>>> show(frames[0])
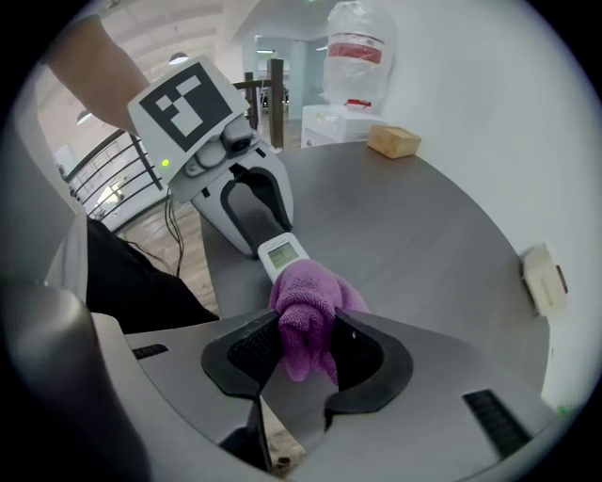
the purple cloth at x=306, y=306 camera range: 0.087 m
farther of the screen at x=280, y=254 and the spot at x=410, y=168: the spot at x=410, y=168
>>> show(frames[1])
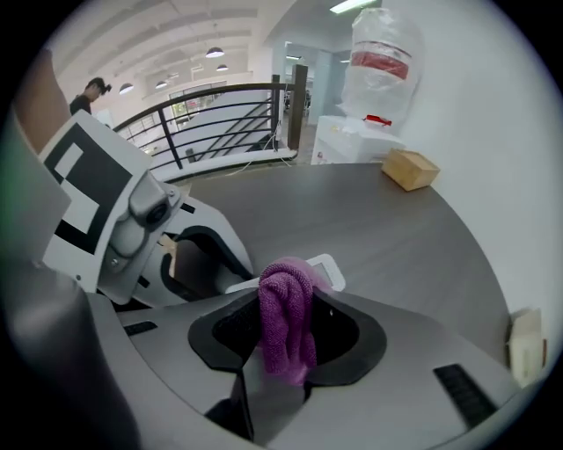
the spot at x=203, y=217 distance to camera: 0.115 m
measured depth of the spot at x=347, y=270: 0.169 m
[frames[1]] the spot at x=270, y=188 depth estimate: 0.269 m
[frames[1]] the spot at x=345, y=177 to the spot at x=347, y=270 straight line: 0.239 m
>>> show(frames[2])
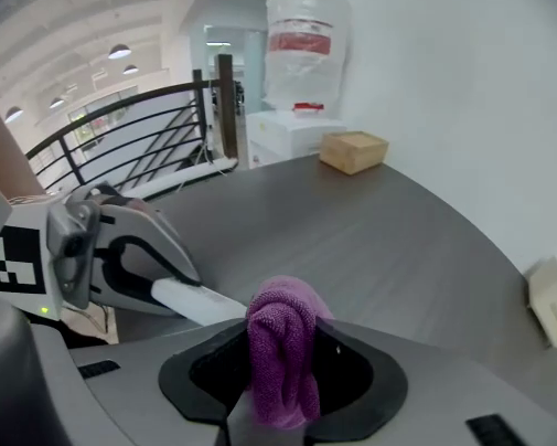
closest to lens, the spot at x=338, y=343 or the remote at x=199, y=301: the spot at x=338, y=343
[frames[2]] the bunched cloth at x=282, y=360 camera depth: 0.080 m
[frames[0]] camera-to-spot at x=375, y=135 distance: 0.393 m
